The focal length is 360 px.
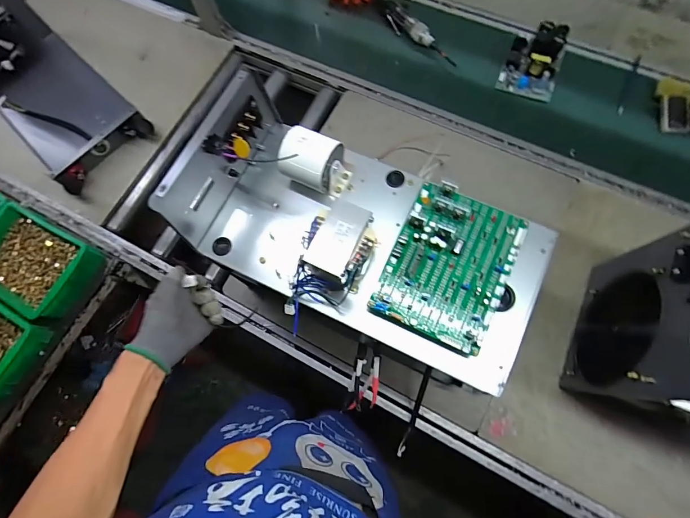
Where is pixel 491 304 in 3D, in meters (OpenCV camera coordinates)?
(0.198, 0.061, 0.486)

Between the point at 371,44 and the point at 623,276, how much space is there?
80.6 cm

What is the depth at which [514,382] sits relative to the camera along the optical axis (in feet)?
2.285

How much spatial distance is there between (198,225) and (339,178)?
232 mm

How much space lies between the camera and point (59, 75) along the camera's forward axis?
100.3cm

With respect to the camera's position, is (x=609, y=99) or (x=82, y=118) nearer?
(x=609, y=99)

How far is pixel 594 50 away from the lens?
856 mm

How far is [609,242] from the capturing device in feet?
2.346

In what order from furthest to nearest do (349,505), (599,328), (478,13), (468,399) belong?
(478,13) > (468,399) > (599,328) > (349,505)

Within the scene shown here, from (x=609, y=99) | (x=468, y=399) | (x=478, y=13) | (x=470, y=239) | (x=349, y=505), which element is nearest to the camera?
(x=349, y=505)

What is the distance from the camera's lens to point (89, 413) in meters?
0.405

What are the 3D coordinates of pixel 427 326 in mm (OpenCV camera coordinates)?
(111, 90, 483)

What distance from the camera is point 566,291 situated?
0.738m

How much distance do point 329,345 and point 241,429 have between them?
229mm

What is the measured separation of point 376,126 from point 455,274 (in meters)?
0.520

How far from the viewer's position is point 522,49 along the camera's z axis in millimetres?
881

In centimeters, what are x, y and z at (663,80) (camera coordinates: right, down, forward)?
(72.6, -40.7, 82.2)

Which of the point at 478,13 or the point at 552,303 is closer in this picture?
the point at 552,303

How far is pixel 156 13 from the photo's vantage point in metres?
1.019

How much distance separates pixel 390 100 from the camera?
2.922ft

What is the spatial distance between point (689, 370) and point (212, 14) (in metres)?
1.176

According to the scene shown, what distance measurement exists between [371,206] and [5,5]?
1.123m

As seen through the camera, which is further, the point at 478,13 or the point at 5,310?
the point at 478,13
